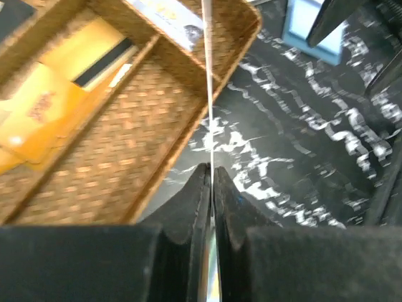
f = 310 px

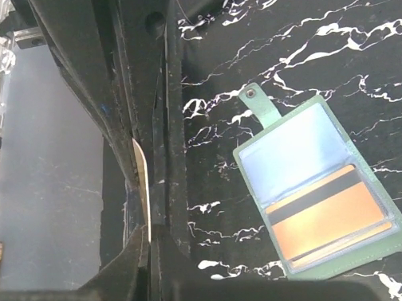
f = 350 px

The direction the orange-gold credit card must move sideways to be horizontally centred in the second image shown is left.
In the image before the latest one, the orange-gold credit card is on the left.
